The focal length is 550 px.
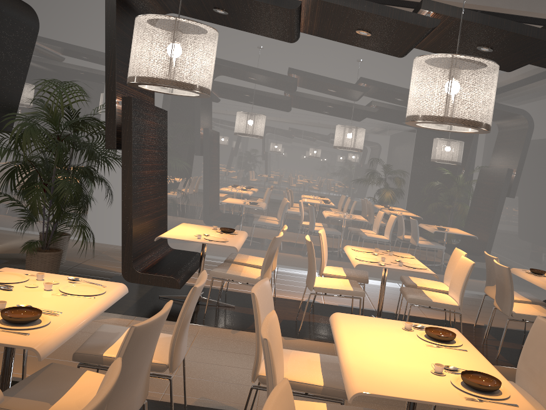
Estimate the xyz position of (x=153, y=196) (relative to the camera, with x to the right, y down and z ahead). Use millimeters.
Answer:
(-1246, -88, 5816)

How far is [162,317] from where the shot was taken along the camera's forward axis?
242cm

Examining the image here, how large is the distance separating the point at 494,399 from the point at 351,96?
6040mm

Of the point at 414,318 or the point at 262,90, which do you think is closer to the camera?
the point at 414,318

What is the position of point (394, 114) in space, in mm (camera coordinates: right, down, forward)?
(1757, -1296, 7850)

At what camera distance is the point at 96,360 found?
2914mm

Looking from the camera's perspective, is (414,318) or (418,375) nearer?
(418,375)

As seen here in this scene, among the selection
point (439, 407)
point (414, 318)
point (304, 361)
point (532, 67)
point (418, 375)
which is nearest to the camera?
point (418, 375)

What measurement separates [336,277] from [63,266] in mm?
3227

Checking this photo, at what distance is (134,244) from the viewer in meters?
5.14

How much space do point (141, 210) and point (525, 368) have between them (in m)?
3.58

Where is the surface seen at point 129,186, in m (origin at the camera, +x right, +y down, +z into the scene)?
(-1.30, -0.17, 5.05)

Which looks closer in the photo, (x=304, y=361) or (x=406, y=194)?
(x=304, y=361)

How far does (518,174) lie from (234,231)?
442 centimetres

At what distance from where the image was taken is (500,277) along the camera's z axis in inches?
212

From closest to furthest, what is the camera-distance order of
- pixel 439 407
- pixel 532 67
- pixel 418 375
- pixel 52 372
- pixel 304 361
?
pixel 418 375 < pixel 52 372 < pixel 304 361 < pixel 439 407 < pixel 532 67

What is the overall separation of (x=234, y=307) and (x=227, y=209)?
7.99ft

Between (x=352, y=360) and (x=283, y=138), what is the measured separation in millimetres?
5647

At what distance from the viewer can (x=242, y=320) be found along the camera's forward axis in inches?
213

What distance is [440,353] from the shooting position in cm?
281

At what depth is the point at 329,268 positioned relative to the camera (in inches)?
245

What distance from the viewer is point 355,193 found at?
26.1ft

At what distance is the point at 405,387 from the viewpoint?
2.31 meters
